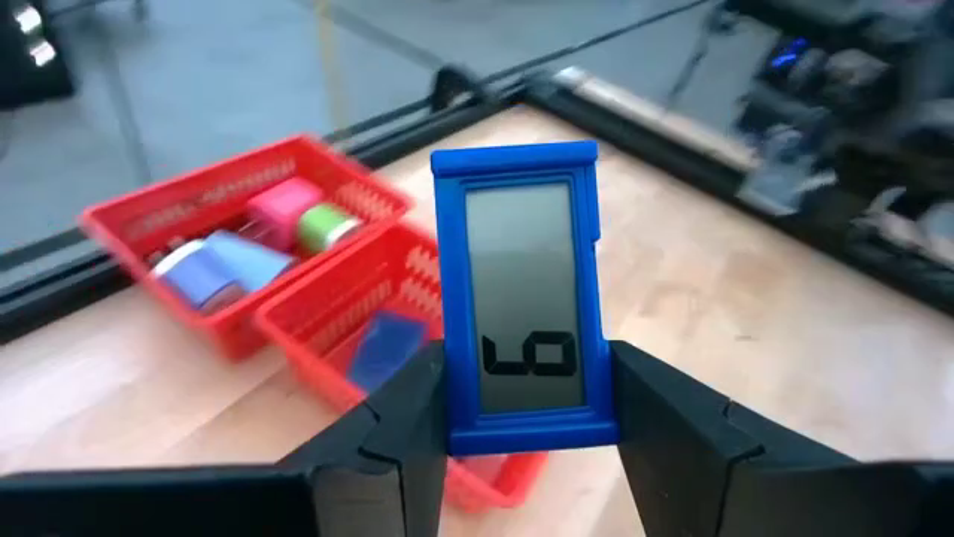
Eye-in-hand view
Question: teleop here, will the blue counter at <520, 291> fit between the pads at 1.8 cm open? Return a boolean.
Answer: False

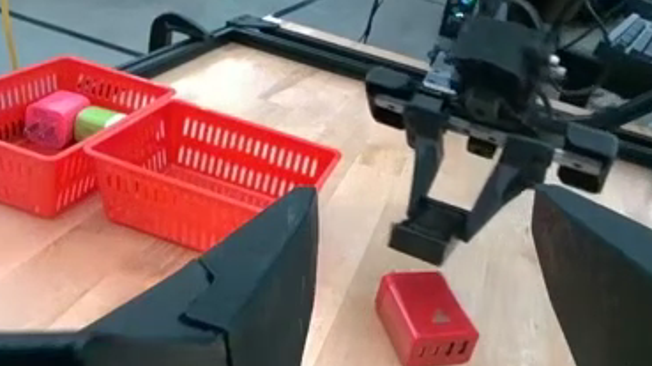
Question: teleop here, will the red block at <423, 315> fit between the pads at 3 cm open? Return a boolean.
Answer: False

